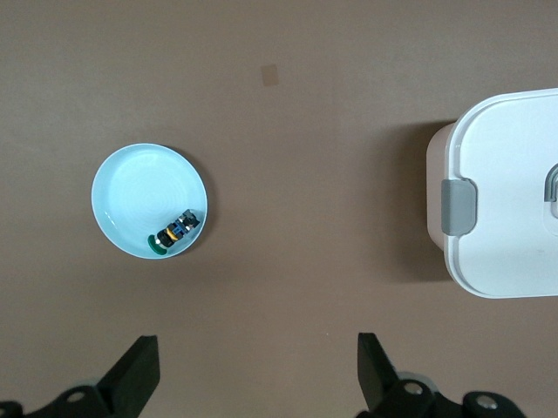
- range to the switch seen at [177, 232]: 51.4 cm
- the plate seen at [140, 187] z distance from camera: 54.2 cm
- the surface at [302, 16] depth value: 48.8 cm
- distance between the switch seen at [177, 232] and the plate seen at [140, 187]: 10.1 cm
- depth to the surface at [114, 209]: 55.0 cm
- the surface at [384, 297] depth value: 56.3 cm
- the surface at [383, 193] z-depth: 53.2 cm
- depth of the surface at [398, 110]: 50.7 cm
